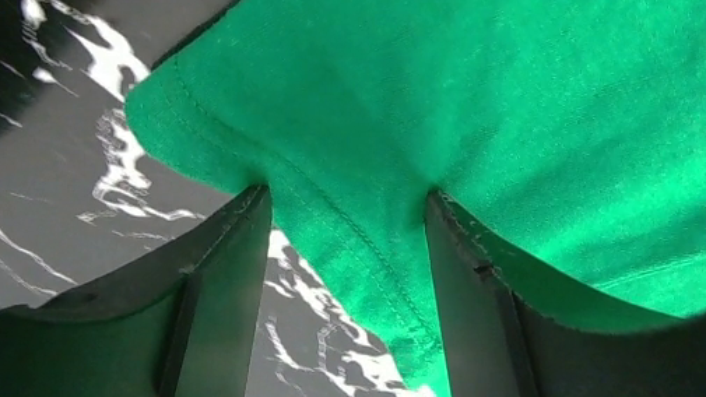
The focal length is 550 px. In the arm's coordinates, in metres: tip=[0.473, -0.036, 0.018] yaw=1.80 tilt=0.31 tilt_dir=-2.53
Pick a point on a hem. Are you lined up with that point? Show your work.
Hem: pixel (365, 252)
Where the gripper would land: (350, 185)
Error right in the image ≈ 0.005 m
Error up in the image ≈ -0.025 m
Image right, in the arm's axes = (cos(yaw), sin(yaw)) = (cos(1.80), sin(1.80)) = (-0.227, 0.974)
Image up, in the arm's axes = (-sin(yaw), cos(yaw)) = (-0.974, -0.227)
Move = error right · image right + error up · image up = 0.005 · (-0.227, 0.974) + (-0.025) · (-0.974, -0.227) = (0.023, 0.011) m
Target = tip + move = (0.473, -0.036) + (0.023, 0.011) = (0.496, -0.025) m
Distance to move = √(0.023² + 0.011²) = 0.025 m
Lined up (within 0.02 m)? 0.025 ≥ 0.02, so no
